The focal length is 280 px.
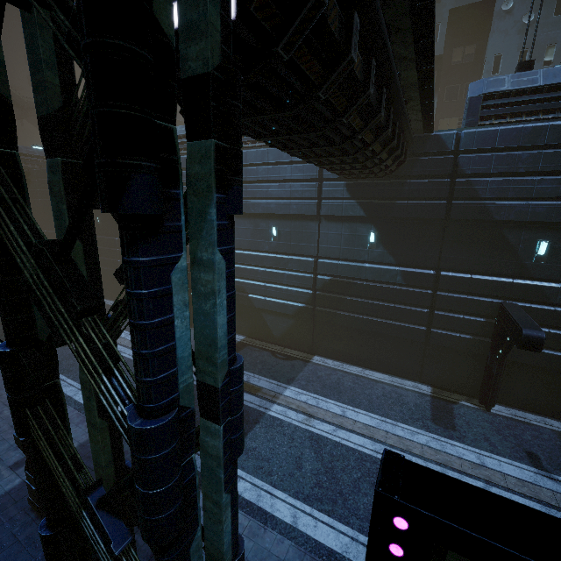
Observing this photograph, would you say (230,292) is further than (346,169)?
No

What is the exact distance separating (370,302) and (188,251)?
42.8ft

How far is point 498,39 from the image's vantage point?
68.2 feet

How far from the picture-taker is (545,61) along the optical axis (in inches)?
787

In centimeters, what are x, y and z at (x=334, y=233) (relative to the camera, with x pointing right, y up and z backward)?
(292, 254, -1518)

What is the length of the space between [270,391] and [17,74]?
64.7m

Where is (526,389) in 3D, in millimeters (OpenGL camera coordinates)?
(10971, -4869, -12516)

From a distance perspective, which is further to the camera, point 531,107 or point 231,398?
point 531,107

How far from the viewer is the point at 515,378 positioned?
12.6m

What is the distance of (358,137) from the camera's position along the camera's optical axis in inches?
265

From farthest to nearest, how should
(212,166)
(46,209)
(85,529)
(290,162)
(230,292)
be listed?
(46,209) → (290,162) → (85,529) → (230,292) → (212,166)

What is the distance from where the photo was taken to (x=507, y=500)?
243 centimetres

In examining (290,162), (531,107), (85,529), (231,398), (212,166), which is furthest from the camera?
(290,162)

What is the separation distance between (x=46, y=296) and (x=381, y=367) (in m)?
15.6

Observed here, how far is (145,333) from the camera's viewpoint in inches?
87.0

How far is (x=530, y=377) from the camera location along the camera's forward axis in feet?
40.5

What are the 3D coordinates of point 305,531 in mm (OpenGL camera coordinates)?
(682, -6851, -7652)

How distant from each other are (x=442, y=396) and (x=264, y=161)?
605 inches

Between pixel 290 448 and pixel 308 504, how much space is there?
2086 mm

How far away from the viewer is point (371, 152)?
344 inches

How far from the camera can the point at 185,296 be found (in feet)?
7.99

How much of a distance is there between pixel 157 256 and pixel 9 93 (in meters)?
3.02

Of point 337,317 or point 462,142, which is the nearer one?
point 462,142
